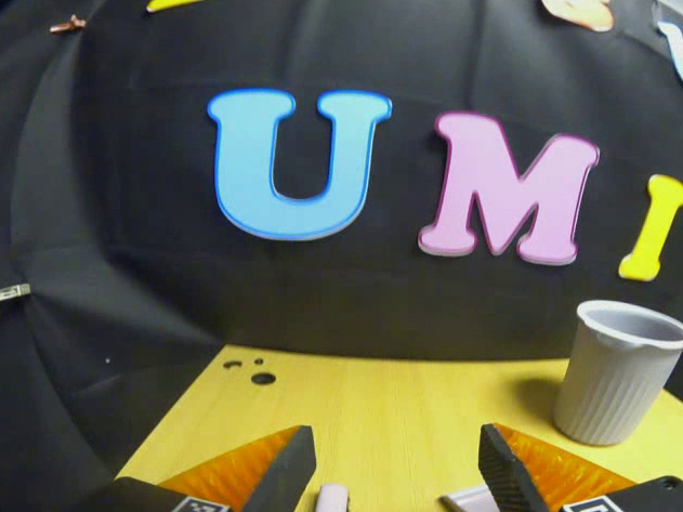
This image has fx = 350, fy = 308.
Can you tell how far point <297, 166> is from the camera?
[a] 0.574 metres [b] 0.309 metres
[a]
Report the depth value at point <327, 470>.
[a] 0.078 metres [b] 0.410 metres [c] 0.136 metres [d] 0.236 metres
[b]
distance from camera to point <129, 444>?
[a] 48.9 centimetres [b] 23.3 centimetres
[a]
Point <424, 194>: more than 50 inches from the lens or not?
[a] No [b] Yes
[a]
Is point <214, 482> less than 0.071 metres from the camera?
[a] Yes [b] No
[b]
